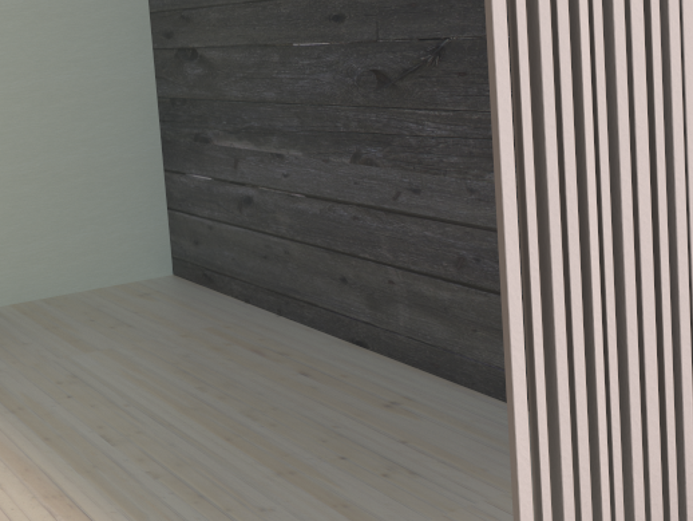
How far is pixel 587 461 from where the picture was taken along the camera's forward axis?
1446 mm

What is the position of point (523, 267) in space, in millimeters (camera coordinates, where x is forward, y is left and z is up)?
(1410, -211, -8)

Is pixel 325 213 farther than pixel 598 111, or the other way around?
pixel 325 213

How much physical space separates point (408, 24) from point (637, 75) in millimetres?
1821

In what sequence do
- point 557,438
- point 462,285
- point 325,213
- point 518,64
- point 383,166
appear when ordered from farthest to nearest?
1. point 325,213
2. point 383,166
3. point 462,285
4. point 557,438
5. point 518,64

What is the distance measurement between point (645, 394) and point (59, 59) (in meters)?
3.58

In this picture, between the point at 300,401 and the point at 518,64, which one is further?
the point at 300,401

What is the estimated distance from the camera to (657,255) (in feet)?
4.87

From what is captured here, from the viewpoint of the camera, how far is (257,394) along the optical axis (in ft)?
10.9

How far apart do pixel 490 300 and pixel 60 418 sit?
1.19m

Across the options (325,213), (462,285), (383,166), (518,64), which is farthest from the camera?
(325,213)

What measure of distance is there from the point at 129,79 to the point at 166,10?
34 centimetres

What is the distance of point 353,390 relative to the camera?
129 inches

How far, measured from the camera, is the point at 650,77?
144 centimetres

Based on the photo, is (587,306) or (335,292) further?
(335,292)

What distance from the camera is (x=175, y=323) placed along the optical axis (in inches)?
164

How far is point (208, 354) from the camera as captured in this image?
148 inches

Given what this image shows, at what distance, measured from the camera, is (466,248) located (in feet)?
10.2

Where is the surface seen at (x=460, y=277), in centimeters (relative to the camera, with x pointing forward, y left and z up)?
(316, -31, -5)

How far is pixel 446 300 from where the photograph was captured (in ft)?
10.6

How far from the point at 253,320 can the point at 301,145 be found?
2.20ft

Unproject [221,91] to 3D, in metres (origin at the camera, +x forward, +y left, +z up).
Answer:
(4.28, 0.45, 0.61)

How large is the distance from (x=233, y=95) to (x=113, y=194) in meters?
0.86
